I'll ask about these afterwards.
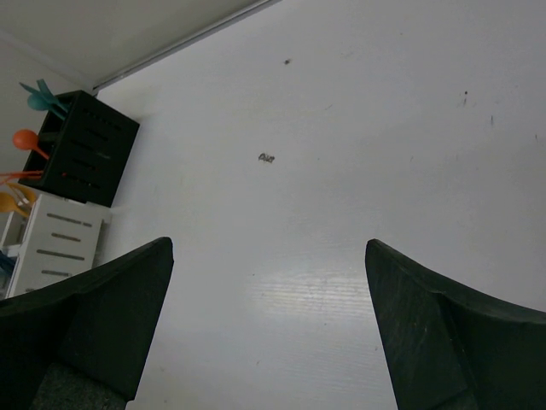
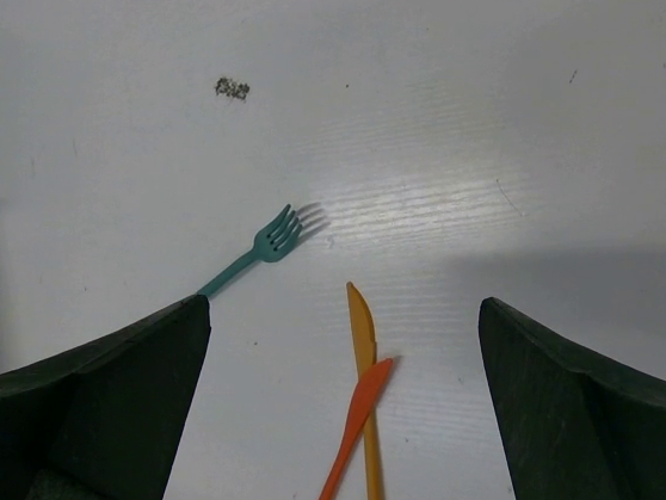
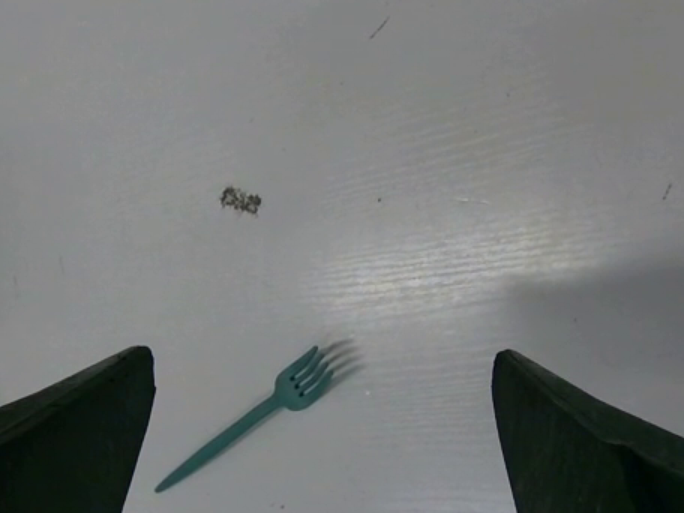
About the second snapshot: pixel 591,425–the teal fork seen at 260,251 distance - 25 cm
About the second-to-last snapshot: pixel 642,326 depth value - 20 cm
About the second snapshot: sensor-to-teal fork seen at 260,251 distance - 31 cm
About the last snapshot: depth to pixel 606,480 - 8 cm
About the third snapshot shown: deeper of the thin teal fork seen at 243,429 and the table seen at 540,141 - the thin teal fork
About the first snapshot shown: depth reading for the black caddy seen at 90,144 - 62 cm
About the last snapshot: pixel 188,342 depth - 35 cm
